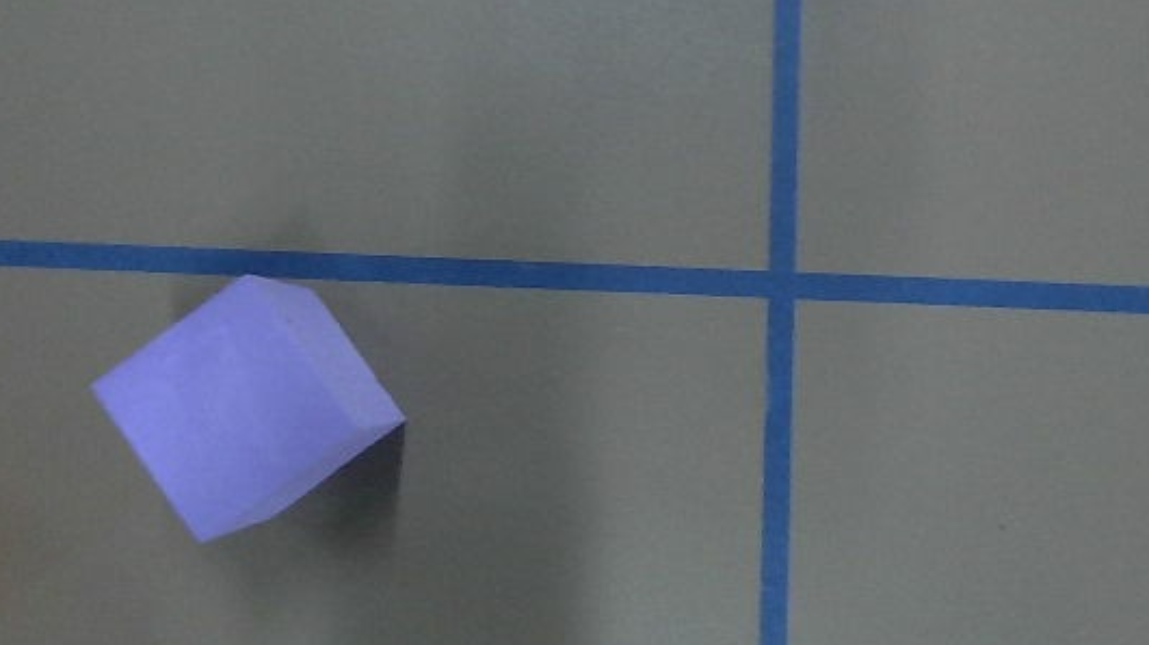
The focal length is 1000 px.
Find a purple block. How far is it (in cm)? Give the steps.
Location: (252, 397)
Edges: (149, 473), (344, 333)
Apparent size = sqrt((344 - 149)^2 + (473 - 333)^2) = 240 px
Actual size: about 8.0 cm
Depth = focal length * actual size / apparent size = 1000 * 8.0 / 240 = 33.3 cm
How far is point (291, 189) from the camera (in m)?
0.374
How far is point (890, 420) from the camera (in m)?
0.366
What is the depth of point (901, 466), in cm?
36.5
